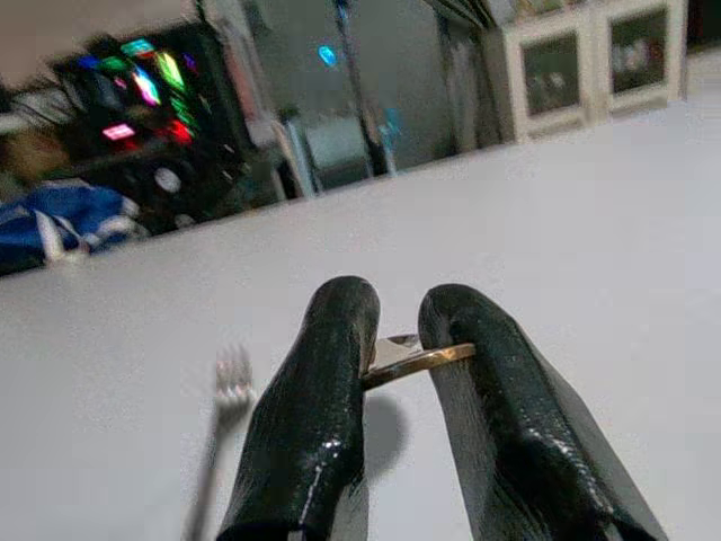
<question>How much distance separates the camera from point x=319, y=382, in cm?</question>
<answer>6.4 centimetres.</answer>
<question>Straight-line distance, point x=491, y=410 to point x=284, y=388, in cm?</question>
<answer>2.9 centimetres.</answer>
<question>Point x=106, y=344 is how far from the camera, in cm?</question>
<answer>42.5 centimetres.</answer>
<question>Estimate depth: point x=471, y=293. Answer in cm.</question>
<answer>8.9 centimetres.</answer>
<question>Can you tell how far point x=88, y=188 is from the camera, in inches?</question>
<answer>35.8 inches.</answer>
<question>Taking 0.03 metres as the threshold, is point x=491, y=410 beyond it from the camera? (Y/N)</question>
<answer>Y.</answer>
